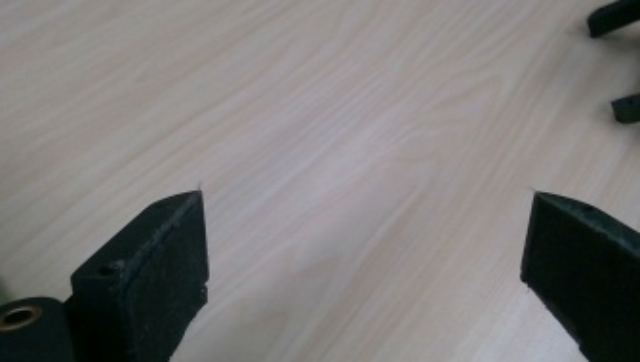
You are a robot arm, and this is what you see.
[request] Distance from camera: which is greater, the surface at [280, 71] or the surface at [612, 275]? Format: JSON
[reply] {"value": "surface at [280, 71]"}
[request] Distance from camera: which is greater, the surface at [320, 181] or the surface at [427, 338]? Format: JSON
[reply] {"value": "surface at [320, 181]"}
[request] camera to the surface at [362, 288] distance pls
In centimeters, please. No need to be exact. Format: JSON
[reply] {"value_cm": 23}
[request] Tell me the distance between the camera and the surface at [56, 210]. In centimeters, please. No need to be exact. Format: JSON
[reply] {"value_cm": 24}
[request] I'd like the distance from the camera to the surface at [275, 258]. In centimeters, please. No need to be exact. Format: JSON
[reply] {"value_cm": 23}
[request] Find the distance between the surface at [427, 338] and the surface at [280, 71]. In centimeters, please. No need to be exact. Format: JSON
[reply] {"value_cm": 20}
